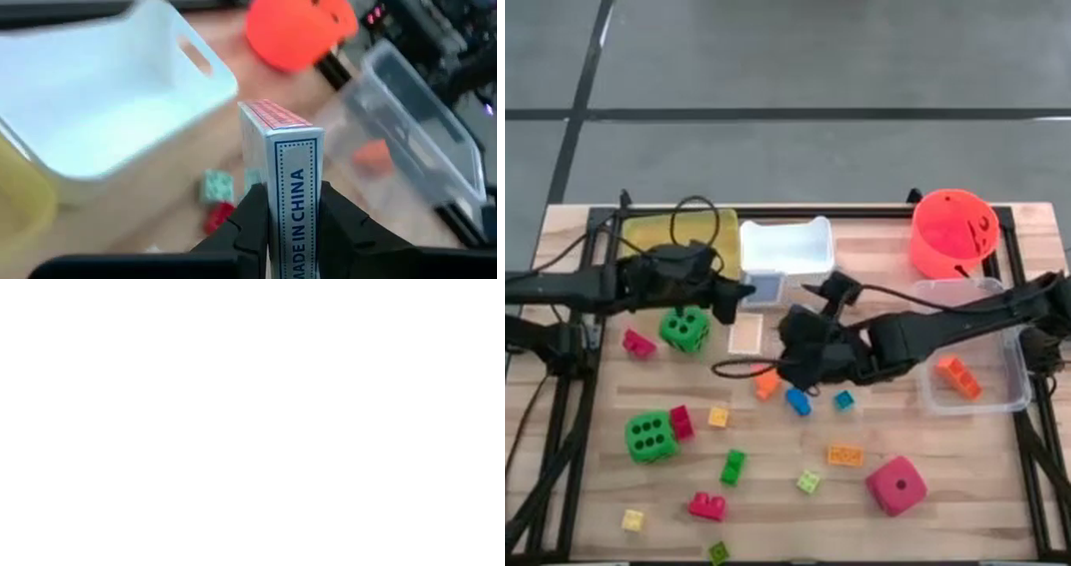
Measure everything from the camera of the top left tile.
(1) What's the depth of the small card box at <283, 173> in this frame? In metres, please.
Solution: 0.081m
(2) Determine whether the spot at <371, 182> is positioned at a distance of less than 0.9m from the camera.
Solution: Yep
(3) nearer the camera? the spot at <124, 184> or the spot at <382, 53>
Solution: The spot at <124, 184>
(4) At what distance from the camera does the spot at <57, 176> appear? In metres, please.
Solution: 0.172m
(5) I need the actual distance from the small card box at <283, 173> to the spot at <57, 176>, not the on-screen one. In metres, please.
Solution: 0.156m
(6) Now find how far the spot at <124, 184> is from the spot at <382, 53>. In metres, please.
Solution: 0.428m
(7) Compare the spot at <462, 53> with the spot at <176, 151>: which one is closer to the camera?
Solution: The spot at <176, 151>
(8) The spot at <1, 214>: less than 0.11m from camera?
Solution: Nope
